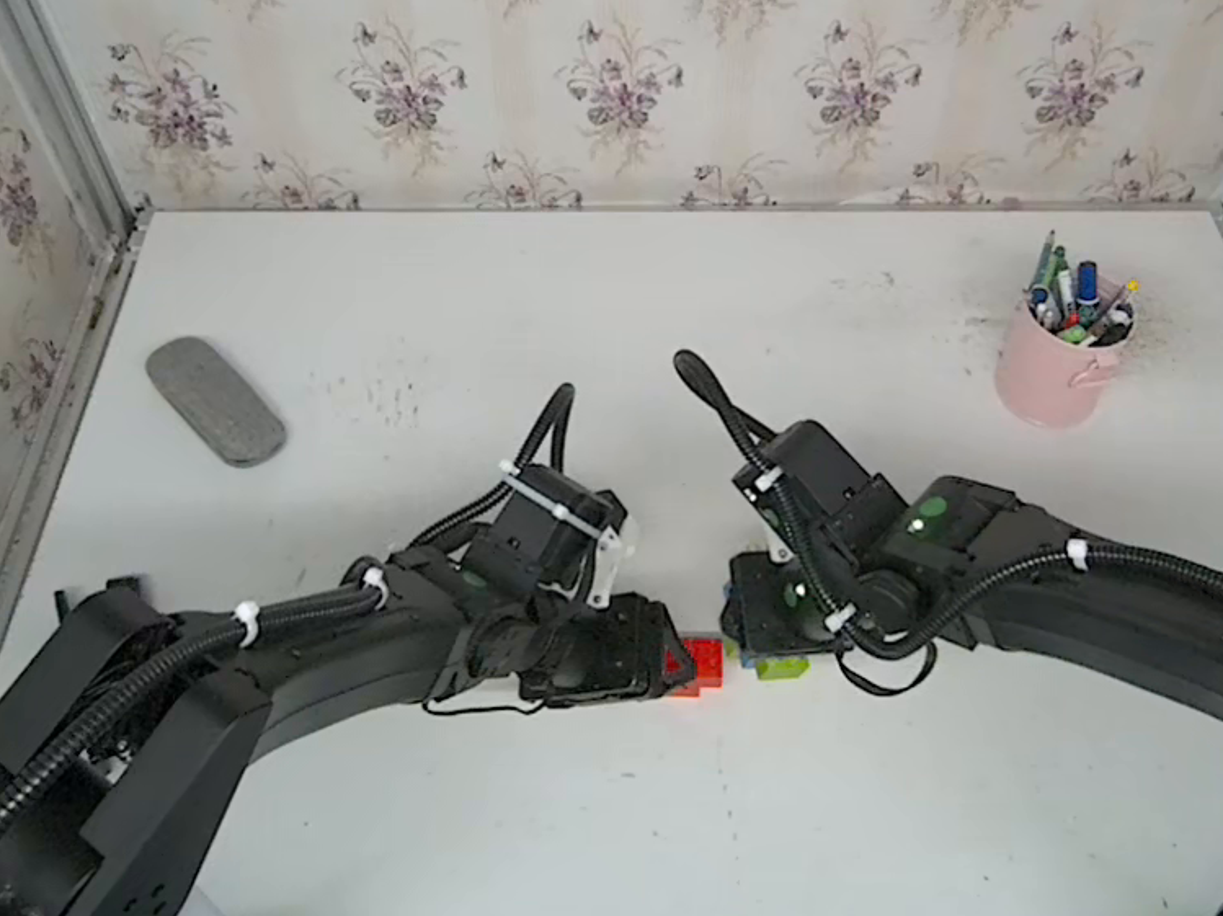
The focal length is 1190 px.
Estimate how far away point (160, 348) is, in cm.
107.9
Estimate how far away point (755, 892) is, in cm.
81.1
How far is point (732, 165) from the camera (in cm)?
122.9
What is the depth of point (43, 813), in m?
0.452
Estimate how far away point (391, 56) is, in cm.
112.5
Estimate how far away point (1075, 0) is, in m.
1.092
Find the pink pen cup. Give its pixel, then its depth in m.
(1058, 346), 0.979 m
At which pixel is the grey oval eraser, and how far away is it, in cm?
(208, 391), 104.0 cm
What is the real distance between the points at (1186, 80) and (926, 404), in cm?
41.6
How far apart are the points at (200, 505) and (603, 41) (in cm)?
54.8
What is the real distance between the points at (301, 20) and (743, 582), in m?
0.669
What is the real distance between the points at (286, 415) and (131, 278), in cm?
25.1
